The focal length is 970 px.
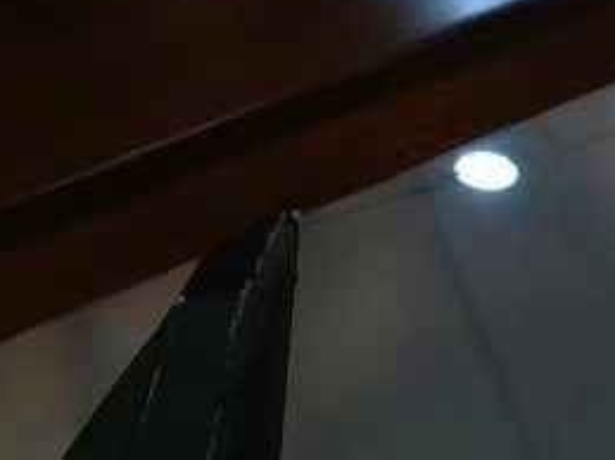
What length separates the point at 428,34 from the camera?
27.2 cm

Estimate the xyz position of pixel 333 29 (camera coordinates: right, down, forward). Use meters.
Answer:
(0.008, -0.059, 0.281)

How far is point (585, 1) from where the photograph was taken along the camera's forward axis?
0.279 metres

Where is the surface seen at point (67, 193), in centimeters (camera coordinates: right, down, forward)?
(-6.2, -1.0, 26.1)

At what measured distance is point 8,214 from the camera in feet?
0.856

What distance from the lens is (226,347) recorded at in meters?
0.084

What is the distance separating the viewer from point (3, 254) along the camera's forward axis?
264 millimetres

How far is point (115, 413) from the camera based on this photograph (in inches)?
3.24

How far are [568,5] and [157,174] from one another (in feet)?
0.421

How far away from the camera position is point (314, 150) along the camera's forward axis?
274 millimetres

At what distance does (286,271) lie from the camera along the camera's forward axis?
0.104m

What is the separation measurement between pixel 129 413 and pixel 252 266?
20 mm

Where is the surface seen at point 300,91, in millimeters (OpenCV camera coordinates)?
(-2, -38, 263)

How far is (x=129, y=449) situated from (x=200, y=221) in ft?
0.659

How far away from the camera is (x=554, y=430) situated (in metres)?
0.941
